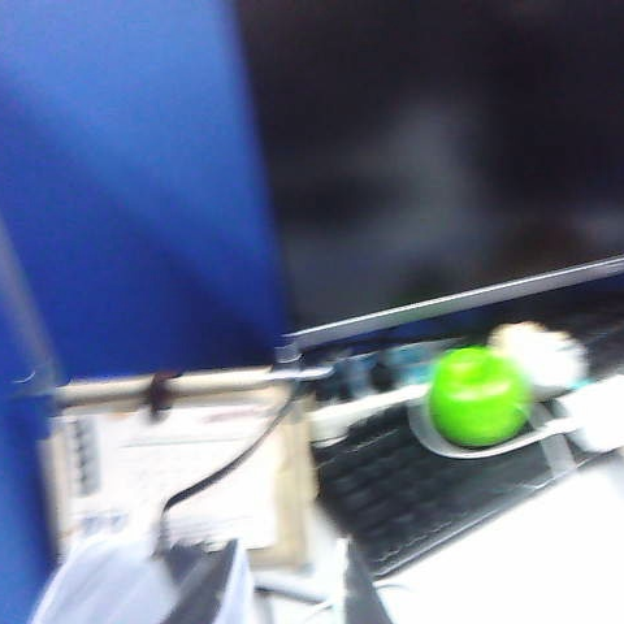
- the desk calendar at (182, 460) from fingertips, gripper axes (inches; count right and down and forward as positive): (-5, 9, 11)
